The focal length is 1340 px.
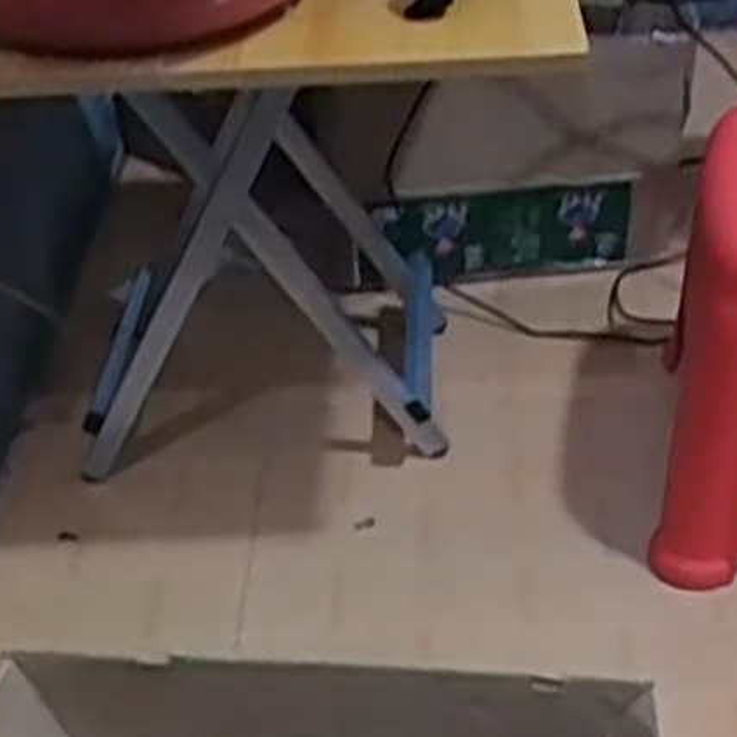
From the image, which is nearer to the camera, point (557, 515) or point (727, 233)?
point (727, 233)

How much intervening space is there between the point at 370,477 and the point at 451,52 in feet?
1.707

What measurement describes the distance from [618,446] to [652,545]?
0.117 m

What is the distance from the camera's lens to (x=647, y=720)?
79.9 cm

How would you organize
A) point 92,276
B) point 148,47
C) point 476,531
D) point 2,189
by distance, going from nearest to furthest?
point 148,47 → point 476,531 → point 2,189 → point 92,276

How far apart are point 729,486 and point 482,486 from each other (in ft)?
0.918

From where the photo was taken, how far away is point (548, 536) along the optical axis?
4.254 ft

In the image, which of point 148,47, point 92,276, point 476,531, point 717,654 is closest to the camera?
point 148,47

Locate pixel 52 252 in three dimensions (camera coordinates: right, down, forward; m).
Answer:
(-0.372, -0.137, 1.610)

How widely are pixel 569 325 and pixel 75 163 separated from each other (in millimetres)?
651

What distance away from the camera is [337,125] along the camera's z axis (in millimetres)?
1440

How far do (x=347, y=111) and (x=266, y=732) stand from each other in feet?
2.429

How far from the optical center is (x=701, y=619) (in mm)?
1145

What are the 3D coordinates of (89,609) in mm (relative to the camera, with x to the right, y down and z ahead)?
(-245, 213, 1192)

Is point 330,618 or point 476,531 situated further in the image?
point 476,531

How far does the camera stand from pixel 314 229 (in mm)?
1474

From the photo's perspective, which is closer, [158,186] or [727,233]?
[727,233]

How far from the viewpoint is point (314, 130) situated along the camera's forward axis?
1467mm

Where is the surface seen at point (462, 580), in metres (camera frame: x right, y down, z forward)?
(0.086, 0.194, 1.228)

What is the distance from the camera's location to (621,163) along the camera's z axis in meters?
1.541

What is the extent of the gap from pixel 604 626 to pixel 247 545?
0.327 metres

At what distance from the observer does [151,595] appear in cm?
118.0

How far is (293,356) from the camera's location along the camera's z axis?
1529 millimetres
